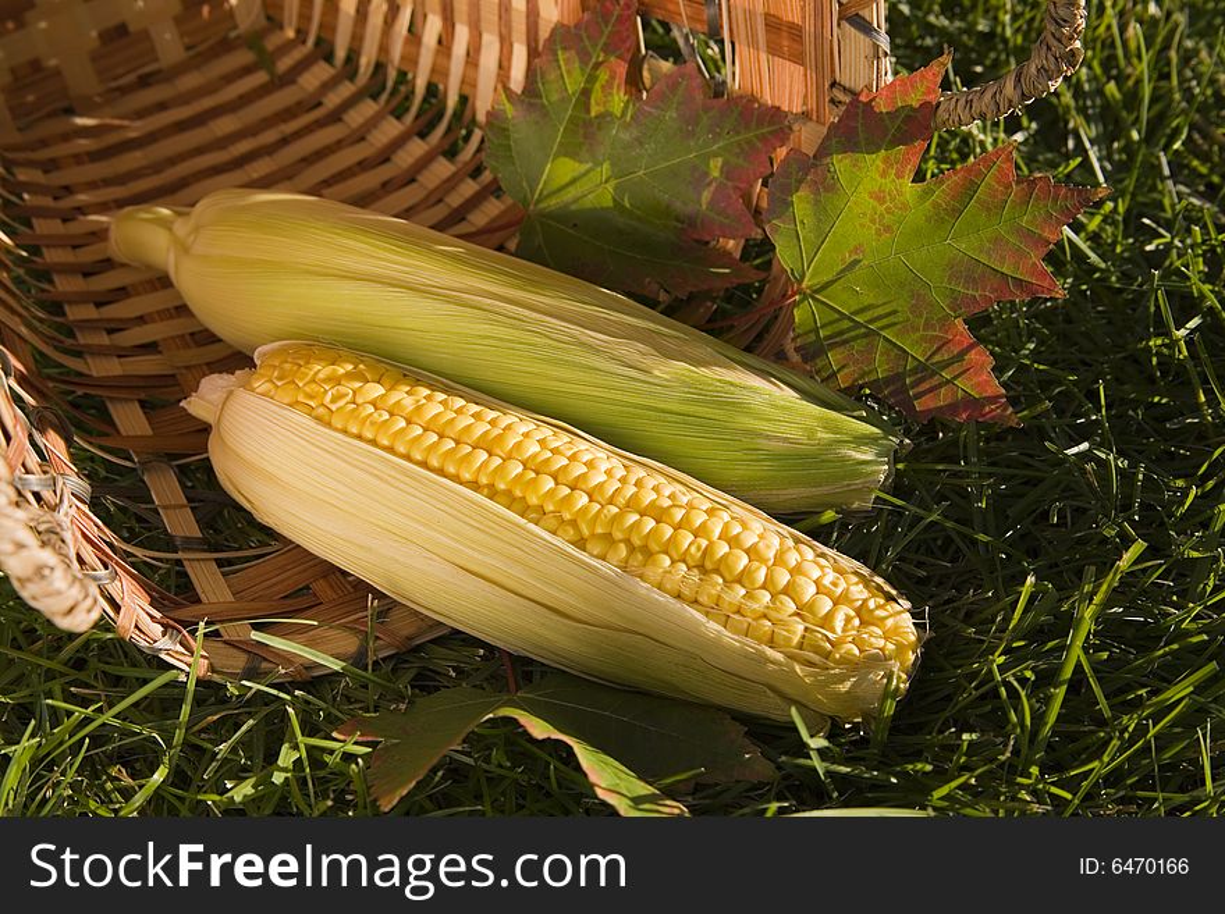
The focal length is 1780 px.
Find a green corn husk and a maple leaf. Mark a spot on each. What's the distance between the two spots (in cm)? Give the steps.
Green corn husk: at (511, 340), depth ≈ 48.7 cm
Maple leaf: at (582, 726), depth ≈ 44.0 cm
Offset in the image plane ≈ 10.1 cm
Depth offset = 48.7 − 44.0 = 4.7 cm
Total distance = √(offset in the image plane² + depth offset²) = √(10.1² + 4.7²) = 11.1 cm
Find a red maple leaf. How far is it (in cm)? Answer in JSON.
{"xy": [911, 252], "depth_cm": 48.1}
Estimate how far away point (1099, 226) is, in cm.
57.8
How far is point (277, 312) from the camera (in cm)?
50.3
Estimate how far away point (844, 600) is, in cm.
44.5
